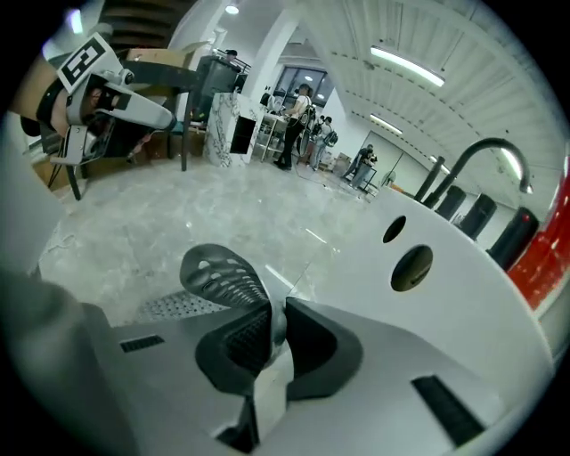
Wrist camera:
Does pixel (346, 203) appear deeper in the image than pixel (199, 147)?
Yes.
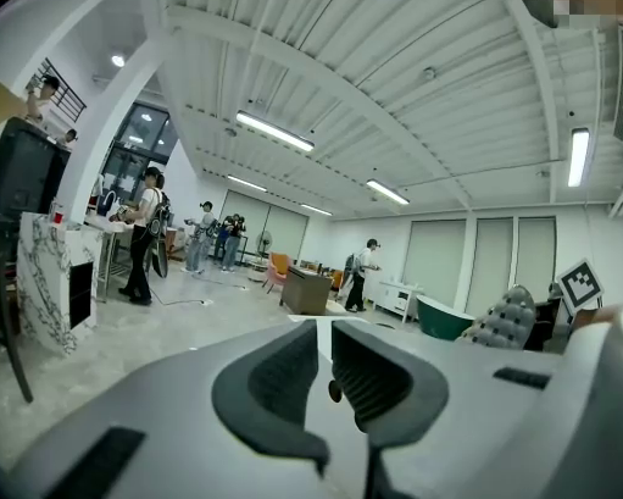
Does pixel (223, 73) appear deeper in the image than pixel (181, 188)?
No.
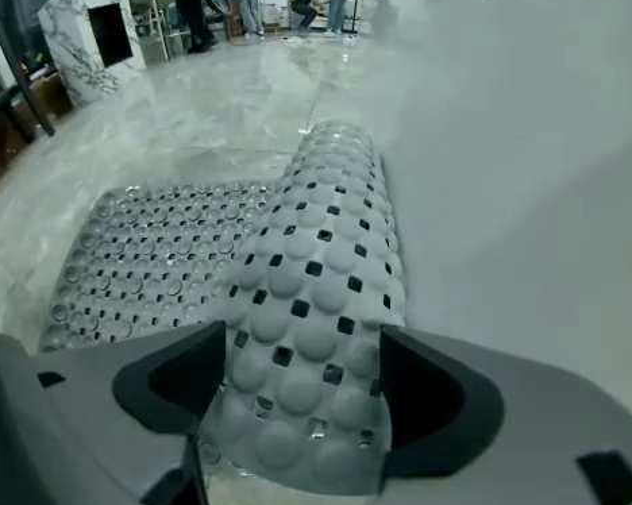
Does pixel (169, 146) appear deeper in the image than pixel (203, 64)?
No.
